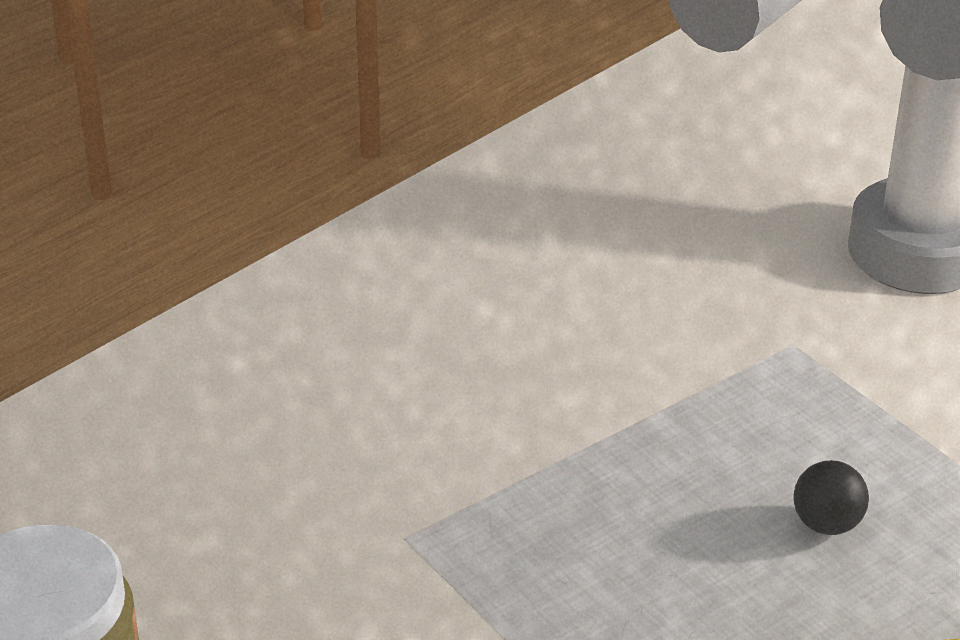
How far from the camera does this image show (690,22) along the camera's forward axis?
1.300m

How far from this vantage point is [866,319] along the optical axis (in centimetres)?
121.6

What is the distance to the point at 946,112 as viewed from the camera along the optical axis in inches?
46.26

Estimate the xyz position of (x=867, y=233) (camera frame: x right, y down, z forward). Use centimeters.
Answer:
(24.2, -5.4, 123.4)

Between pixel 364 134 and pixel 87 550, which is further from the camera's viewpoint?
pixel 364 134

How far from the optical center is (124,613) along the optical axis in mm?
850

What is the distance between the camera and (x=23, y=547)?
0.858 meters

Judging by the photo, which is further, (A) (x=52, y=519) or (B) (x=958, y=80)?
(B) (x=958, y=80)

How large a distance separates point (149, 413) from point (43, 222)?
1585 millimetres

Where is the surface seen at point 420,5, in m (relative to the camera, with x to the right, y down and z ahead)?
(-0.095, -0.500, 3.149)

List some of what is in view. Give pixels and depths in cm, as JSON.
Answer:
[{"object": "ball", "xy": [831, 497], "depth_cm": 103.9}]

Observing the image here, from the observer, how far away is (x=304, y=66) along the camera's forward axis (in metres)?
2.996

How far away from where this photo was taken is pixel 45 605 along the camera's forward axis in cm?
83.0

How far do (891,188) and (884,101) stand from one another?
20.7 centimetres

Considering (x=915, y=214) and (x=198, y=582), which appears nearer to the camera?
(x=198, y=582)

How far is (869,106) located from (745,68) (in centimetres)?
9.8

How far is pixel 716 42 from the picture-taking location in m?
1.295

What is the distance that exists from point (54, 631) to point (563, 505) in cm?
34.5
